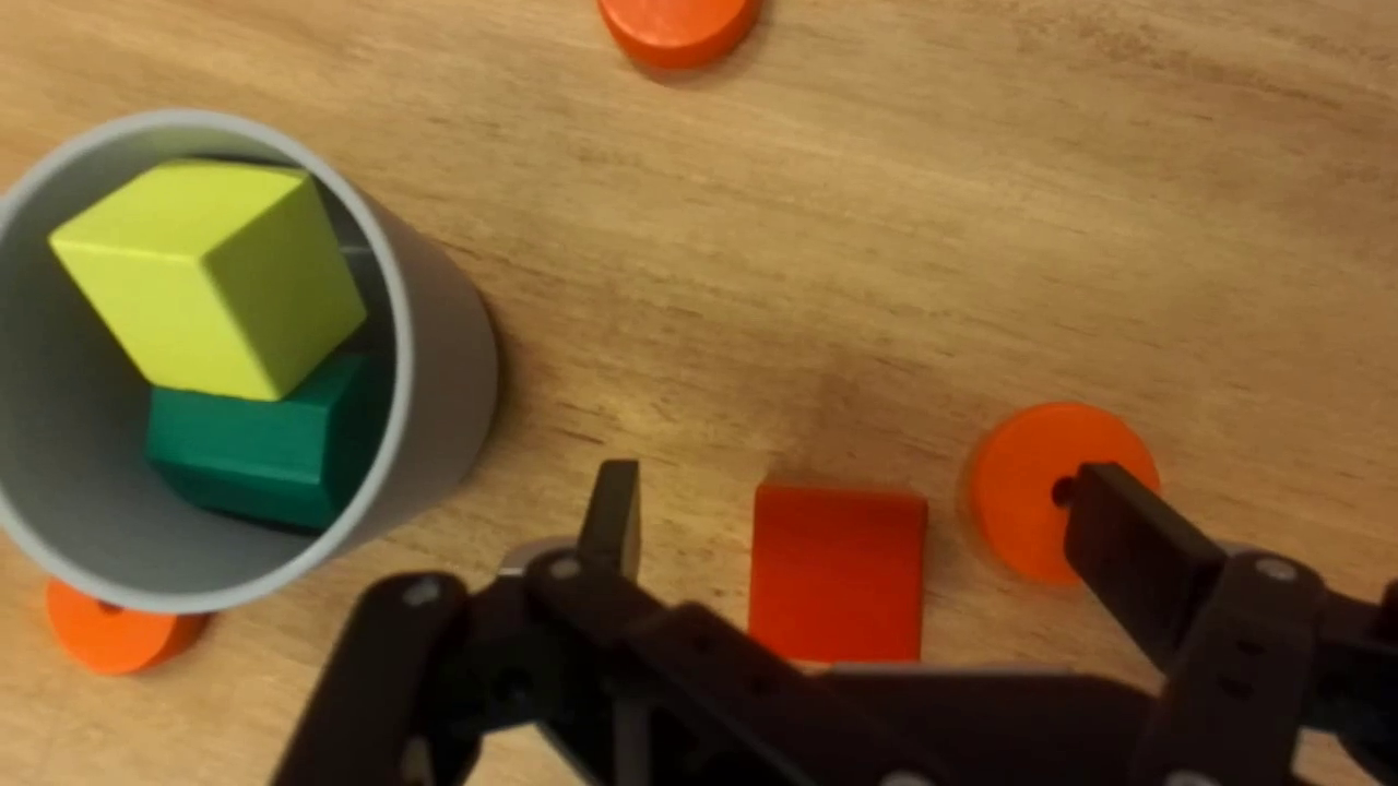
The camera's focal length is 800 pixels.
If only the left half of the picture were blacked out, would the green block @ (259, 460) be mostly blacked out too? Yes
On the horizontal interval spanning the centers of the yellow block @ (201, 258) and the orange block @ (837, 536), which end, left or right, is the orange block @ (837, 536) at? Right
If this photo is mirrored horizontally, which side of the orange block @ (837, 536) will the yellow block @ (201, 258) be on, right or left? Right
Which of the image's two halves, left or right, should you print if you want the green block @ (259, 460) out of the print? Right
